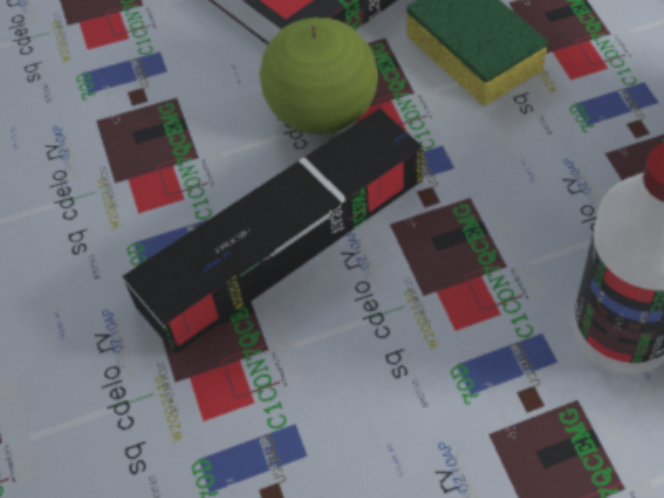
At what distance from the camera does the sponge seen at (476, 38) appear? Approx. 76.4cm
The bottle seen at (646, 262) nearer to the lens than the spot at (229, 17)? Yes
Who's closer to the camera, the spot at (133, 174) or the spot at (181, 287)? The spot at (181, 287)
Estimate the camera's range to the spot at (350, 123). Approx. 73.8cm
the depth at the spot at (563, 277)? Approx. 68.7cm
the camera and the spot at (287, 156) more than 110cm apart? No
